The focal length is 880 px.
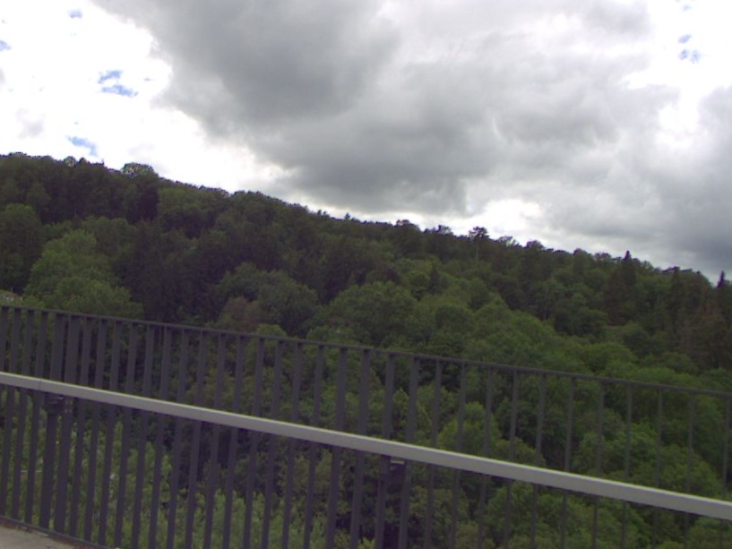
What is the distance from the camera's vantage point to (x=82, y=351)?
501cm

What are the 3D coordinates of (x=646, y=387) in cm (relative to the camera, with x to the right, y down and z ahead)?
(113, 46, 391)

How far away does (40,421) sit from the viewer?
5.12 m

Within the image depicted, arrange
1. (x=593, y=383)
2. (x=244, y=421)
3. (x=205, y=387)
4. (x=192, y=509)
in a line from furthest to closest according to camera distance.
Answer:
(x=192, y=509) → (x=205, y=387) → (x=244, y=421) → (x=593, y=383)

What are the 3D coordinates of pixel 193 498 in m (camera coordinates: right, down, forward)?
(-10.54, 13.13, 52.25)

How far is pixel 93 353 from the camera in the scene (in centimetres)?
505

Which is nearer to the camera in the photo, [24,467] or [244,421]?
[244,421]

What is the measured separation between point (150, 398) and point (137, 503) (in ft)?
128

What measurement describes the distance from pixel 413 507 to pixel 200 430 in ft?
4.08

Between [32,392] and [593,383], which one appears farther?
[32,392]

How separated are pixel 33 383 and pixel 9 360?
431 millimetres

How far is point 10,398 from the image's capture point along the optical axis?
5185 millimetres

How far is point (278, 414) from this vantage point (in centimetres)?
448

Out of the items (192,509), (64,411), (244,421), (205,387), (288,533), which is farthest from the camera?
(192,509)

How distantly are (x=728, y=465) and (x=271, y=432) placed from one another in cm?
195

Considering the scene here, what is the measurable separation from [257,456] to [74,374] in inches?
52.5

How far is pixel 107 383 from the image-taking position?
5049 millimetres

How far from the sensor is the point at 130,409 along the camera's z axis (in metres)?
4.65

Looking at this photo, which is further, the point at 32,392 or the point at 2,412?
the point at 2,412

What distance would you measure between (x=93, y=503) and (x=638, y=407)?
1989 centimetres

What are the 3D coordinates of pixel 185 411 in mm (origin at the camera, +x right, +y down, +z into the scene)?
(-944, 688, 4500)

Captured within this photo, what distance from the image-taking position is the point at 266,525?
3991cm

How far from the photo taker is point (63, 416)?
501 centimetres
